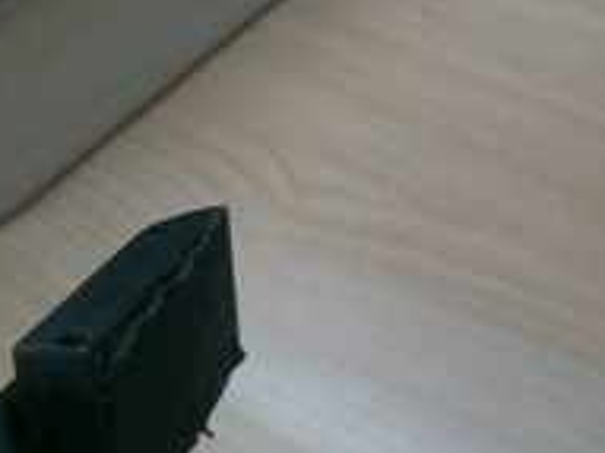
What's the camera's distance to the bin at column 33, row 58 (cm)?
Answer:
25.3
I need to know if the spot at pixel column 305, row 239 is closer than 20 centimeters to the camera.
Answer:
nope
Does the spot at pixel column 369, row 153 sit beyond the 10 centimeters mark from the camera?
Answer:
yep
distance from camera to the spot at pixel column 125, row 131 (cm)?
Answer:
29.7
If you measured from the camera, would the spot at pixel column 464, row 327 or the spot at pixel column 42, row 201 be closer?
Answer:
spot at pixel column 464, row 327
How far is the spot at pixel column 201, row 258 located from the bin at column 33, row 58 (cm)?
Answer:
19.1
